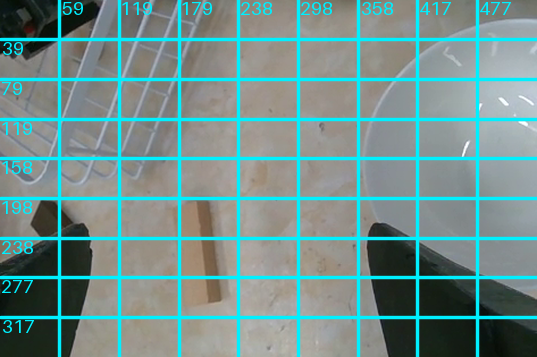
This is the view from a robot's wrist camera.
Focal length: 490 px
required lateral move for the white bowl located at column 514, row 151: right
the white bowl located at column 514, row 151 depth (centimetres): 26.3
